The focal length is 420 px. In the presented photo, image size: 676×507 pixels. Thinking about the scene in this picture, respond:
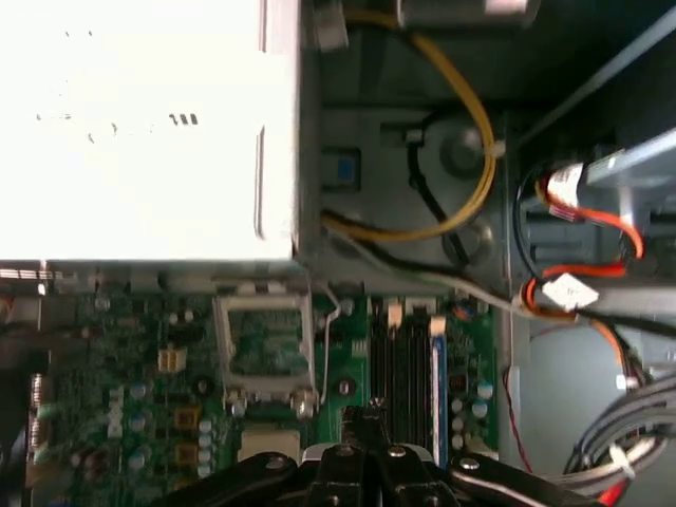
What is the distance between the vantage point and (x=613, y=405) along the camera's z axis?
0.176m

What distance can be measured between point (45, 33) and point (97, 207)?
0.136ft

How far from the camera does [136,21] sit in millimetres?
91

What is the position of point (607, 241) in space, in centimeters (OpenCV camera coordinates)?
(15.2, -1.0, 23.1)

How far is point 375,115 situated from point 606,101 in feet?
0.393

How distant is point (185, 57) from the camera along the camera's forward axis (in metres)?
0.090

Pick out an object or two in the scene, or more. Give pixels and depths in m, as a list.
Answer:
- power-supply box [138, 127]: 0.088 m

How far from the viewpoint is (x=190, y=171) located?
0.087 meters

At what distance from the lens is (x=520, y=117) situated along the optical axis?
23.6cm

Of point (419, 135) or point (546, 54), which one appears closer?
point (546, 54)

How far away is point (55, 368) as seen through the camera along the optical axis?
199 mm

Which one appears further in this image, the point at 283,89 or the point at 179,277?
the point at 179,277

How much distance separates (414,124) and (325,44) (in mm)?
96

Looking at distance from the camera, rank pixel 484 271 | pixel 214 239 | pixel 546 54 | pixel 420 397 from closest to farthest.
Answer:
pixel 214 239 < pixel 546 54 < pixel 420 397 < pixel 484 271

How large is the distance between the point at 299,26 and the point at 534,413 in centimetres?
23.3

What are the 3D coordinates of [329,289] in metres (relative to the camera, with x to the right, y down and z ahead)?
(-0.004, 0.017, 0.232)

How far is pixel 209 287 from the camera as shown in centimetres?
23.3

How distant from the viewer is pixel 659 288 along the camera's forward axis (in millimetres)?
150
